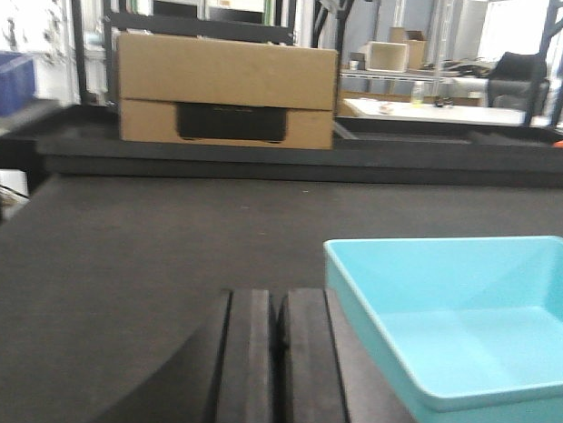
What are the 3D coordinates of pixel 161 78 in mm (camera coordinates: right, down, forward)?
(-249, -275, 917)

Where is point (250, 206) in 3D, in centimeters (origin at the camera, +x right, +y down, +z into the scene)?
(-6.0, -0.9, 86.5)

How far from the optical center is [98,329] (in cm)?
50.1

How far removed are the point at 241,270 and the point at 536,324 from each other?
38.1 cm

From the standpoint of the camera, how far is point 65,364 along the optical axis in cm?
44.9

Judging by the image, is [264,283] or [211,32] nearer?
[264,283]

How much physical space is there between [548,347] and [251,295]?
548 mm

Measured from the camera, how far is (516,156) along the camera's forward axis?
3.584ft

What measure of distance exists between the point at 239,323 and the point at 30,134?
58.92 inches

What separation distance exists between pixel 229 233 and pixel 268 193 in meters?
0.22

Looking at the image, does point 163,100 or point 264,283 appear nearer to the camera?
point 264,283

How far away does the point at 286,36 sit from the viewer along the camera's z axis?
5.019 feet

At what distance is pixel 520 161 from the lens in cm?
109.9

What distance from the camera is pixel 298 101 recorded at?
99.1 centimetres

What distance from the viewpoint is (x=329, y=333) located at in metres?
0.09

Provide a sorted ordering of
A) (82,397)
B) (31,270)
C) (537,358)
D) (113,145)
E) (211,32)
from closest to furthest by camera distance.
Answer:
(82,397) < (537,358) < (31,270) < (113,145) < (211,32)

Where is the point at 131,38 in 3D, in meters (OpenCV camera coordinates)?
(-0.300, -0.345, 0.882)

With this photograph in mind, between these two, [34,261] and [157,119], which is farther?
[157,119]

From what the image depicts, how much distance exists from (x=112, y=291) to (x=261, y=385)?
1.765ft

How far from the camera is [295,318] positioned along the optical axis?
0.318 feet

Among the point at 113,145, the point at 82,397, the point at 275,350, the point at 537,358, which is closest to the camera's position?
the point at 275,350

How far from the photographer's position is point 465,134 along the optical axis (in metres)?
2.10

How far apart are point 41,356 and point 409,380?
0.36m
